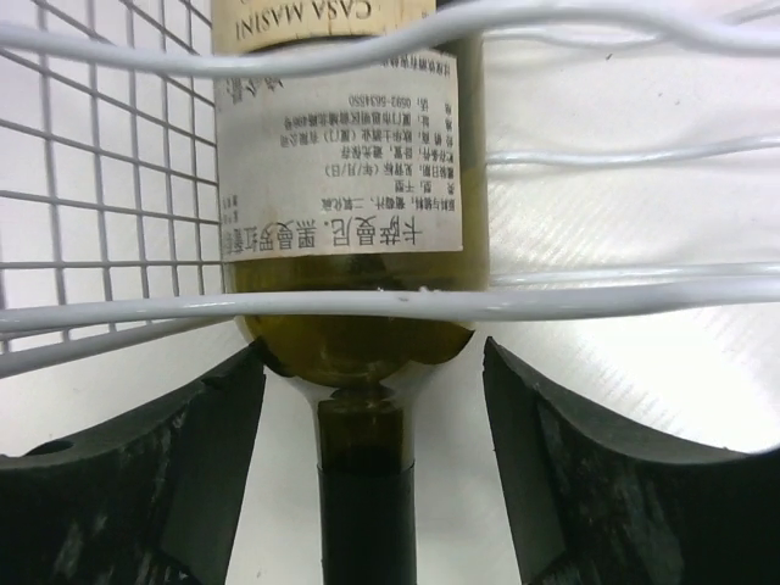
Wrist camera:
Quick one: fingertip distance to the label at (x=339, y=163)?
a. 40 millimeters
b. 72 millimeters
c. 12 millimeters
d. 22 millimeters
b
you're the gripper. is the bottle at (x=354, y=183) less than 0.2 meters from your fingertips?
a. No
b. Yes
b
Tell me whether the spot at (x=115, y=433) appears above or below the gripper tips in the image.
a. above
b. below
b
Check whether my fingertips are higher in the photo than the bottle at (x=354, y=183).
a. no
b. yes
a
